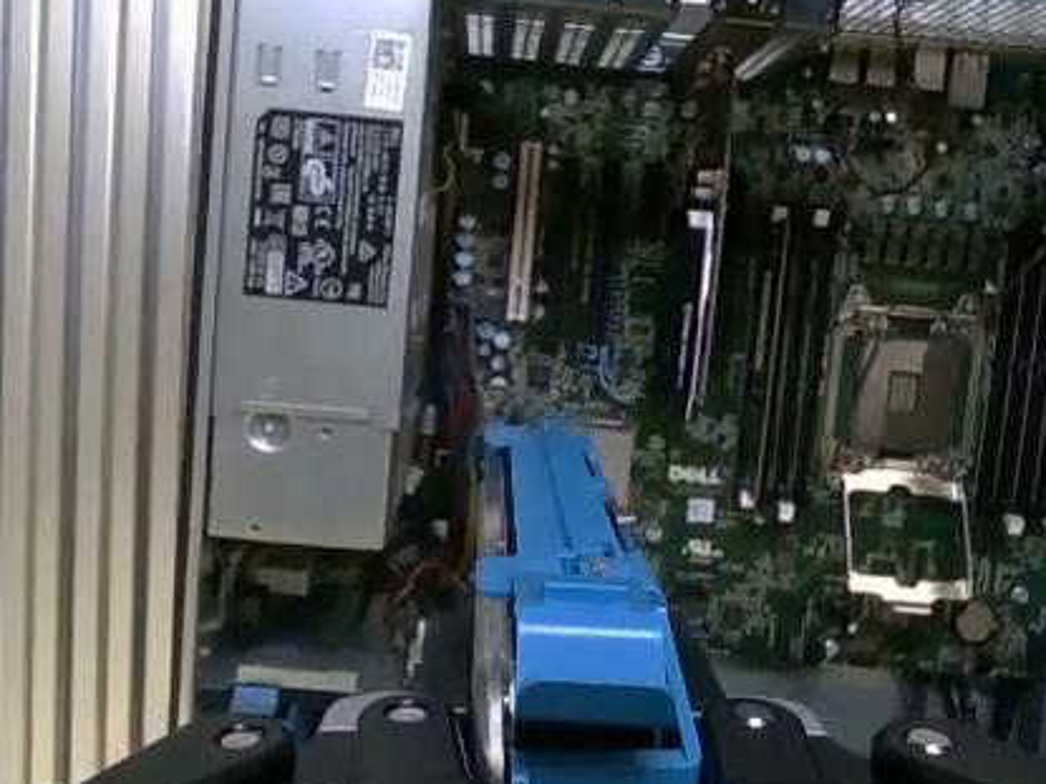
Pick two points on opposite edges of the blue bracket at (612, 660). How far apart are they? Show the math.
True span ≈ 2.0 cm
Edges: (515, 671), (677, 653)
Apparent span = √((677 − 515)² + (671 − 653)²) = 163 px
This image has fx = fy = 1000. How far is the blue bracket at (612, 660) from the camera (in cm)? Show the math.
Depth = focal length × true span / apparent span = 1000 × 2.0 / 163 = 12.3 cm
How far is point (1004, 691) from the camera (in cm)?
52.0
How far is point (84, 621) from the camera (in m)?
0.528
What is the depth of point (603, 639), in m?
0.117
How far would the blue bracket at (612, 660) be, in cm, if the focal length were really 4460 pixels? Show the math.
Depth = focal length × true span / apparent span = 4460 × 2.0 / 163 = 54.7 cm
